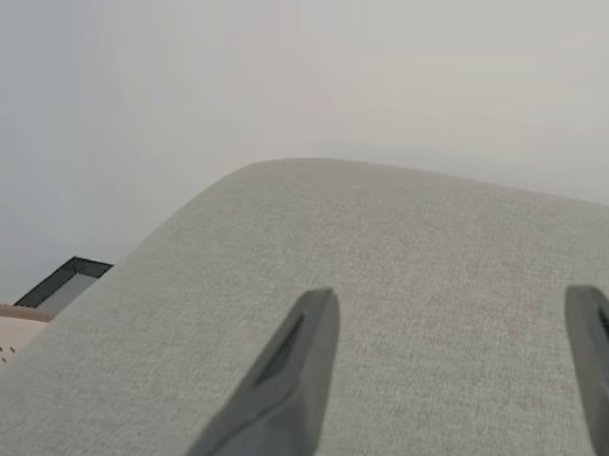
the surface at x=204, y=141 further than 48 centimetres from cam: Yes.
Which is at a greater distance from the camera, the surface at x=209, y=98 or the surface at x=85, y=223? surface at x=85, y=223
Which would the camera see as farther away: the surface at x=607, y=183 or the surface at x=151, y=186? surface at x=151, y=186
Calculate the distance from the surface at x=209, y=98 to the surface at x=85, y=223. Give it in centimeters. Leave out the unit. 31.1
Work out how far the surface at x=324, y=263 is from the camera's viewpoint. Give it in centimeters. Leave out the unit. 38.8
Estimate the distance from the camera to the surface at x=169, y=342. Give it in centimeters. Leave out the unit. 34.8
